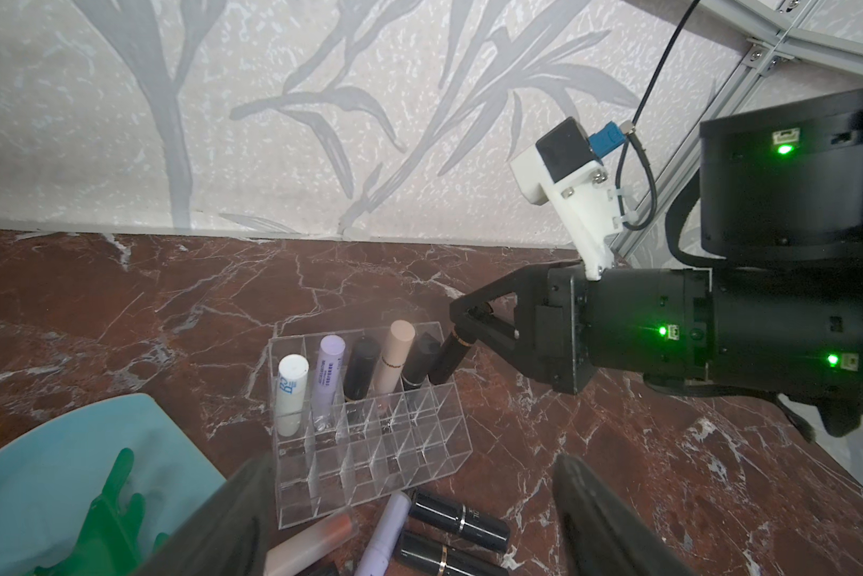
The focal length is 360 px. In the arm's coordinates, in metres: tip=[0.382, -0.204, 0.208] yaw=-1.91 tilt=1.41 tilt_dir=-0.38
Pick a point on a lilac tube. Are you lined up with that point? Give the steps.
Lilac tube: at (333, 346)
Where the gripper would land if lowered straight down: below the image
Gap right in the image ≈ -0.028 m
Gap up in the image ≈ 0.121 m
Image right, in the arm's axes = (cos(yaw), sin(yaw)) = (cos(-1.91), sin(-1.91)) = (-0.333, -0.943)
Image up, in the arm's axes = (-sin(yaw), cos(yaw)) = (0.943, -0.333)
Move = gap right · image right + gap up · image up = -0.028 · (-0.333, -0.943) + 0.121 · (0.943, -0.333) = (0.123, -0.014) m
Goal = tip + move = (0.382, -0.204) + (0.123, -0.014) = (0.505, -0.218) m
Length of the move = √(0.123² + (-0.014)²) = 0.124 m
Lined up (within 0.02 m)? 0.124 ≥ 0.02, so no
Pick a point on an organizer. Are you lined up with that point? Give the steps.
Organizer: at (393, 441)
Where the gripper would land if lowered straight down: below the image
Gap right in the image ≈ 0.038 m
Gap up in the image ≈ 0.118 m
Image right, in the arm's axes = (cos(yaw), sin(yaw)) = (cos(-1.91), sin(-1.91)) = (-0.333, -0.943)
Image up, in the arm's axes = (-sin(yaw), cos(yaw)) = (0.943, -0.333)
Move = gap right · image right + gap up · image up = 0.038 · (-0.333, -0.943) + 0.118 · (0.943, -0.333) = (0.099, -0.075) m
Goal = tip + move = (0.382, -0.204) + (0.099, -0.075) = (0.481, -0.279) m
Length of the move = √(0.099² + (-0.075)²) = 0.124 m
Lined up (within 0.02 m)? 0.124 ≥ 0.02, so no
